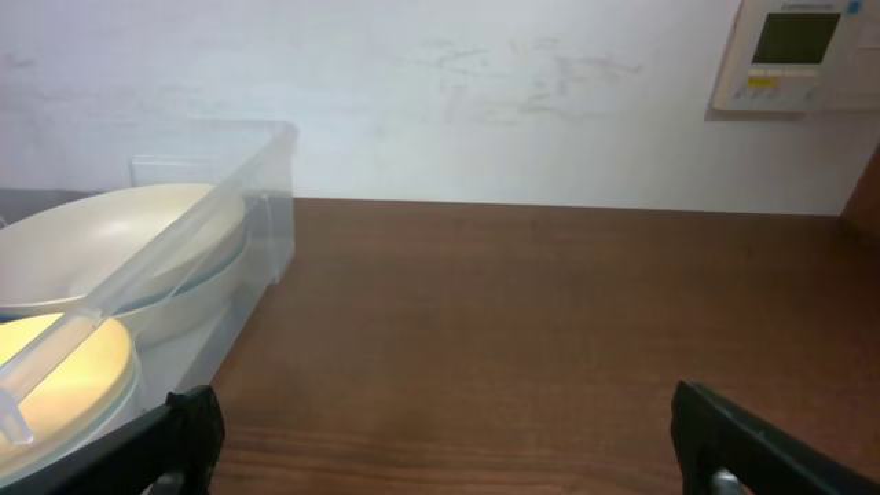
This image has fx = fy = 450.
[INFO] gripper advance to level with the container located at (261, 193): 0.28 meters
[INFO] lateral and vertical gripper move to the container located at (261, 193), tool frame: 0.15 meters to the left; 0.04 meters down
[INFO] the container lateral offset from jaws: 0.15 meters to the left
